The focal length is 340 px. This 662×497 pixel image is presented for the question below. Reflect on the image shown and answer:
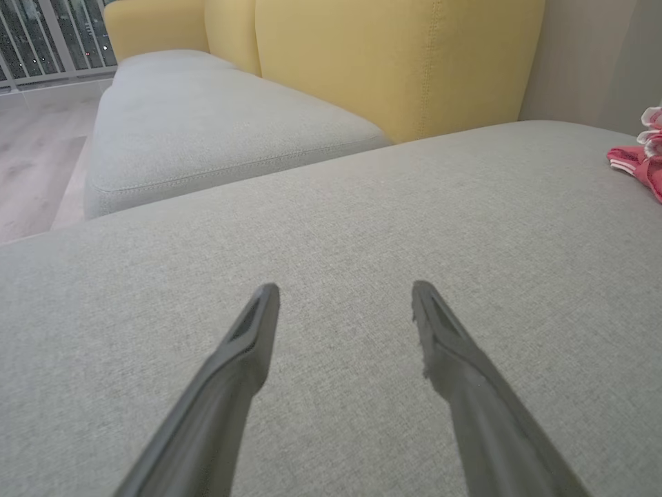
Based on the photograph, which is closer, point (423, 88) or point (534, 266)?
point (534, 266)

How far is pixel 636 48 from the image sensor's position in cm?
59.5

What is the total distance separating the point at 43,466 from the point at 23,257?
0.713 feet

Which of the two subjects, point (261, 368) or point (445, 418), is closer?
point (261, 368)

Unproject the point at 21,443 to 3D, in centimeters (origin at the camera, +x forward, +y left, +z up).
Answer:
(14.9, 14.4, -9.0)

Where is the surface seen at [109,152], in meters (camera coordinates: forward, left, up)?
(0.602, 0.388, 0.169)

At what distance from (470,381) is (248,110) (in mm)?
756

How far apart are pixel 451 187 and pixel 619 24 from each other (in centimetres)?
58.1

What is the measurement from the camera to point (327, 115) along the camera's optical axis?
723 mm

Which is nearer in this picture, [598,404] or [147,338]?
[598,404]

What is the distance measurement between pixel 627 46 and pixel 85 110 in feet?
10.635

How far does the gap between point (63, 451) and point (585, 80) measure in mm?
914

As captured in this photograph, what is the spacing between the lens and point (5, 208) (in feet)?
4.217

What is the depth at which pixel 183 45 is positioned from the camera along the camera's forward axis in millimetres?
2410

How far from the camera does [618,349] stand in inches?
7.10

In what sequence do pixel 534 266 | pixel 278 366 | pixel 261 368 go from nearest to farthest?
pixel 261 368
pixel 278 366
pixel 534 266

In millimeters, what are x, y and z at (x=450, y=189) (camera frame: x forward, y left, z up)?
(329, -118, 58)

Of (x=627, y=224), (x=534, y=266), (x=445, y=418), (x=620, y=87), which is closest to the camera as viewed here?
(x=445, y=418)

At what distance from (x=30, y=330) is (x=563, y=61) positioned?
92.7 cm

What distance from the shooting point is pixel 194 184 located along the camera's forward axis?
538mm

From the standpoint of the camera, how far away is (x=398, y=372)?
0.561 feet

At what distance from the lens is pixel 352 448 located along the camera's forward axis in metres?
0.144

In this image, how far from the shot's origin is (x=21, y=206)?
1291 mm
